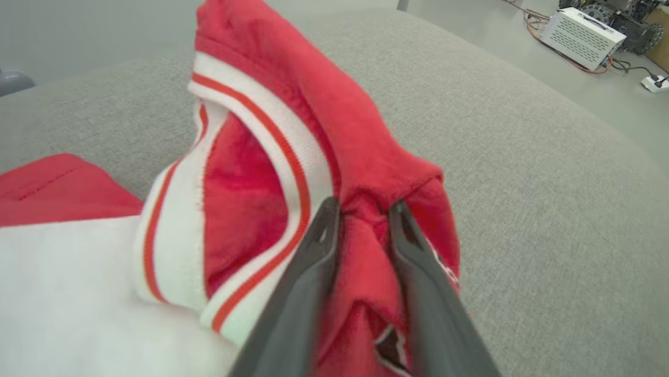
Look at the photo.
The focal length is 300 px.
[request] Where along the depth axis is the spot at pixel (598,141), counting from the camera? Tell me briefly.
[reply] Around 30.9 centimeters.
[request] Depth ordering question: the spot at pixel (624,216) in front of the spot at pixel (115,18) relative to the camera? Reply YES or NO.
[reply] YES
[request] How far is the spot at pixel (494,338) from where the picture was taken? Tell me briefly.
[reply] Roughly 15.0 centimeters from the viewpoint.
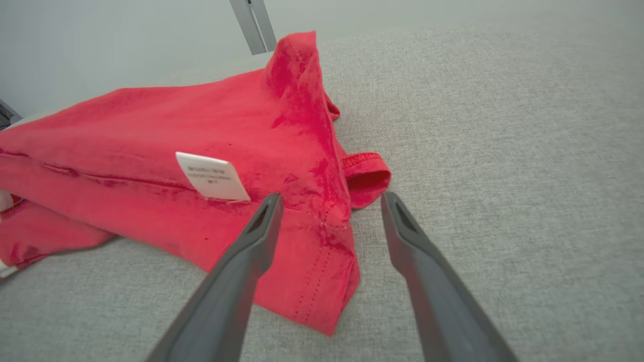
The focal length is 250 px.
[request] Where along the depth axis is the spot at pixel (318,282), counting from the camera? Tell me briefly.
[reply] Around 12.2 centimeters.
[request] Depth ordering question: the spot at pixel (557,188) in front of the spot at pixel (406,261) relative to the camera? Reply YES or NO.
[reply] NO
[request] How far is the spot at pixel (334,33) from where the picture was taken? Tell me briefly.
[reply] Roughly 60.6 centimeters from the viewpoint.
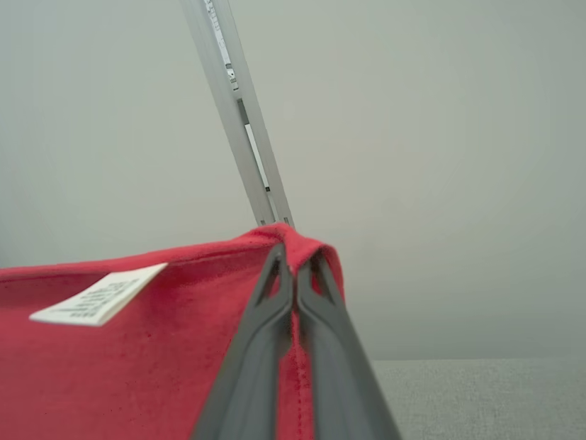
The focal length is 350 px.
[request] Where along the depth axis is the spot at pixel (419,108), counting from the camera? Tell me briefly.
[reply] Around 57.5 centimeters.
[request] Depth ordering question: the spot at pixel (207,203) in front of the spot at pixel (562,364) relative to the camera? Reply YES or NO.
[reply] NO
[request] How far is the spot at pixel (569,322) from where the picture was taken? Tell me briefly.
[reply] Roughly 63.9 centimeters from the viewpoint.
